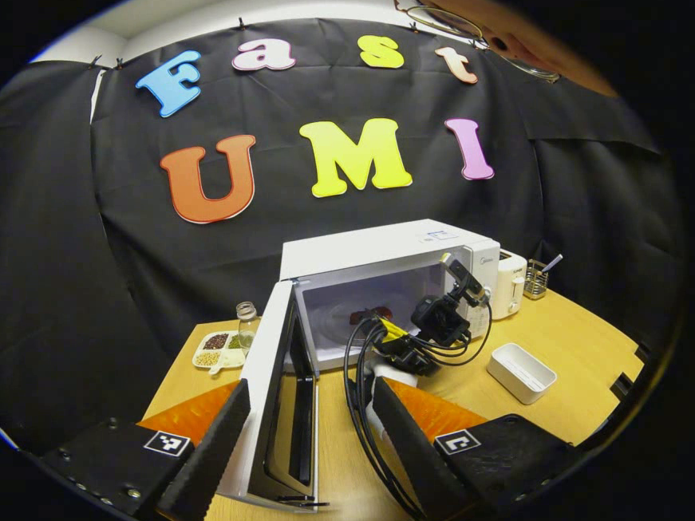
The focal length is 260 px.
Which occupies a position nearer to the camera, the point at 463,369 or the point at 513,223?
the point at 463,369

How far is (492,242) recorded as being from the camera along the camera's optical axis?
0.422 meters

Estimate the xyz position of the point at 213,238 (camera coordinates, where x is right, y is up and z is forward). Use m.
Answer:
(-0.397, 0.080, 0.683)

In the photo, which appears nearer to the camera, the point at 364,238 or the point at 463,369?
the point at 463,369

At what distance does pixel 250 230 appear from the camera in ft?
2.356

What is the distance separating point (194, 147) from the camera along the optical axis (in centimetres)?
60.7

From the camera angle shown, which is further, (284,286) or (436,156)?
(436,156)

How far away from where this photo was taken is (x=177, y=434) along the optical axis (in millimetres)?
63

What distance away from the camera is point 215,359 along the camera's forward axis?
19.22 inches

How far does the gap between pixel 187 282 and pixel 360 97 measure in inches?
35.91

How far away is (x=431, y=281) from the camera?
49.1 centimetres

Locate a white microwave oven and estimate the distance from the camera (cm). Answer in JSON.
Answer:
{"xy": [383, 253], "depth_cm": 42.3}

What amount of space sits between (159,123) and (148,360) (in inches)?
35.77

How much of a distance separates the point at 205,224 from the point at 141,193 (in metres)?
0.251

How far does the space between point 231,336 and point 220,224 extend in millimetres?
372

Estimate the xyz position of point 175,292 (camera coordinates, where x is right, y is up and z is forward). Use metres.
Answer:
(-0.547, -0.112, 0.674)

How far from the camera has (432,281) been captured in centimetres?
48.7

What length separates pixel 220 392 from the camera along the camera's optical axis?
0.111 m
